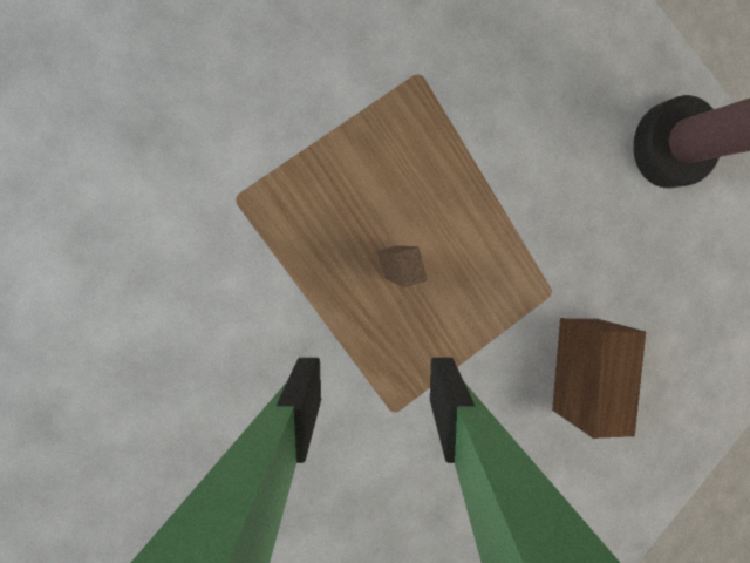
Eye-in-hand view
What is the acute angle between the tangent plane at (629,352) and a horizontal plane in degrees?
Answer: ~0°.
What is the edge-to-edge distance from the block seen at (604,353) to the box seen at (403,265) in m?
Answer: ~0.177 metres.
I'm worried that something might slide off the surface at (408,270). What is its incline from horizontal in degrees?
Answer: ~0°.
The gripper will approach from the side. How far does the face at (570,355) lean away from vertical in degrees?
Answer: ~0°.
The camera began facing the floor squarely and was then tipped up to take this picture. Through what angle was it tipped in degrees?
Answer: ~11°.
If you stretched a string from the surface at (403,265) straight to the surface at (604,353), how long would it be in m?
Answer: ~0.208 metres.
